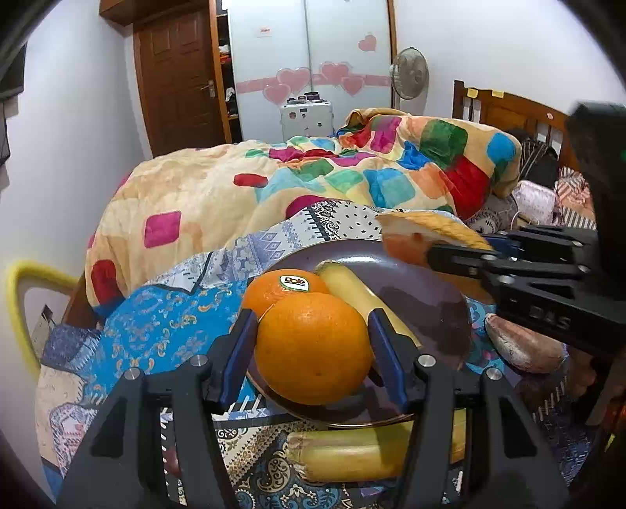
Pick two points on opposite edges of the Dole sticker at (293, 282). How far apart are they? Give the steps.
True size: about 2.0 cm
Edge pixels: (279, 280), (309, 285)
Size in pixels = sqrt((309 - 279)^2 + (285 - 280)^2) = 30 px
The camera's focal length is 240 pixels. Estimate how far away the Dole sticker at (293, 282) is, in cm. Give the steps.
Distance from the camera = focal length * true size / size in pixels = 240 * 2.0 / 30 = 16.0 cm
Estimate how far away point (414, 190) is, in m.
0.503
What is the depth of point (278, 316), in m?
0.104
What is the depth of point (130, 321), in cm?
20.8
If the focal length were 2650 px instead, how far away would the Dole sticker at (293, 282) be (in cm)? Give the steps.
Distance from the camera = focal length * true size / size in pixels = 2650 * 2.0 / 30 = 176.7 cm
